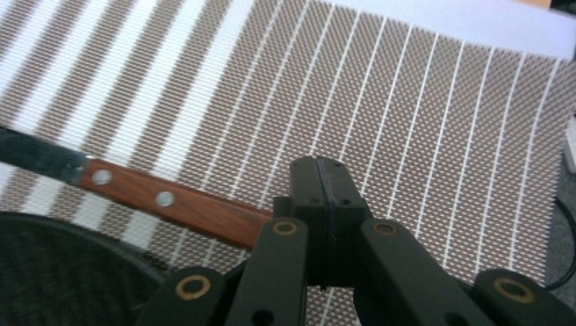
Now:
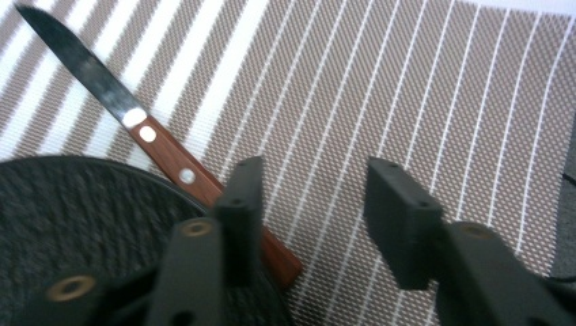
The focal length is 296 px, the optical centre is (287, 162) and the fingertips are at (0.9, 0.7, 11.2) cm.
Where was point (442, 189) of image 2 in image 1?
[429, 224]
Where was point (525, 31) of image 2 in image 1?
[509, 72]
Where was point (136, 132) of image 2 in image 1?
[86, 180]
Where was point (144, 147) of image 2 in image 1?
[100, 190]
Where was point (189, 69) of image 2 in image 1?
[147, 113]
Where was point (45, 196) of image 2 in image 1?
out of view
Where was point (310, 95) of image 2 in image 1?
[288, 128]
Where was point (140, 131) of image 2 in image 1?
[91, 177]
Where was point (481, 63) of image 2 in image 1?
[466, 104]
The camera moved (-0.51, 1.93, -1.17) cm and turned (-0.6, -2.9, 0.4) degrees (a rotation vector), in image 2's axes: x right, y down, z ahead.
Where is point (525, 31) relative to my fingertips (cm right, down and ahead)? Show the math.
Match in image 1: (509, 72)
Lens distortion: small
With the camera's turn undone = (509, 72) rotated by (0.6, 2.9, -0.4) degrees = (533, 63)
Disparity in y = 63 - 31 = 32 px
Pixels from centre = 63 - 162 = -99 px
Depth = (focal length * move down - pixels from centre * move ahead) / disparity = (296 * 1.93 - (-99) * (-1.17)) / 32 = (571.28 - 115.83) / 32 = 455.45 / 32 = 14.2 cm
Right of the camera = (x - centre x) * depth / focal length = (525 - 287) * 14.2 / 296 = 11.4 cm
Down from the camera = (y - centre y) * depth / focal length = (31 - 162) * 14.2 / 296 = -6.3 cm
From the fingertips = (right, down, depth) - fingertips = (11.4, -6.3, 14.2) - (0.9, 0.7, 11.2) = (10.5, -7.0, 3.0) cm
Would the fingertips close on that exact spot? no
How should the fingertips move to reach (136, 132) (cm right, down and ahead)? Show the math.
Match in image 1: (86, 180)
Lens distortion: small
With the camera's turn undone = (86, 180) rotated by (0.6, 2.9, -0.4) degrees = (107, 178)
Disparity in y = 178 - 132 = 46 px
Pixels from centre = 178 - 162 = 16 px
Depth = (focal length * move down - pixels from centre * move ahead) / disparity = (296 * 1.93 - 16 * (-1.17)) / 46 = (571.28 - (-18.72)) / 46 = 590 / 46 = 12.8 cm
Right of the camera = (x - centre x) * depth / focal length = (136 - 287) * 12.8 / 296 = -6.5 cm
Down from the camera = (y - centre y) * depth / focal length = (132 - 162) * 12.8 / 296 = -1.3 cm
From the fingertips = (right, down, depth) - fingertips = (-6.5, -1.3, 12.8) - (0.9, 0.7, 11.2) = (-7.4, -2.0, 1.6) cm
Would the fingertips close on that exact spot? no
